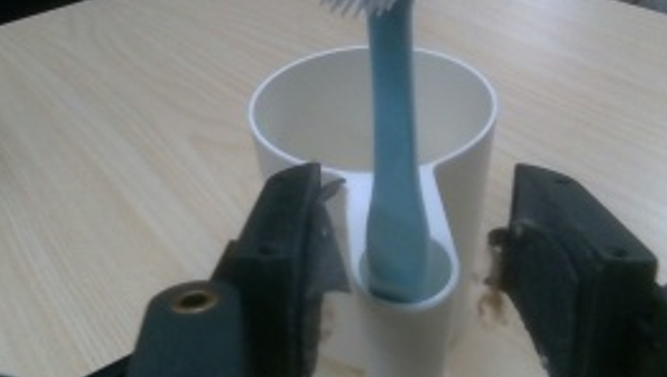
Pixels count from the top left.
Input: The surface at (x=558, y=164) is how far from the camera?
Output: 11.2 inches
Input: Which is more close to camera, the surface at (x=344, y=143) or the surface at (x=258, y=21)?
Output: the surface at (x=344, y=143)
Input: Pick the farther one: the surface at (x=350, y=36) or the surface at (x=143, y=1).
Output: the surface at (x=143, y=1)
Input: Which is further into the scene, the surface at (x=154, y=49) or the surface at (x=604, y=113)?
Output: the surface at (x=154, y=49)
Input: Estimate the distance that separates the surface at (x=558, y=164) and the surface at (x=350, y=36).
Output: 7.7 inches
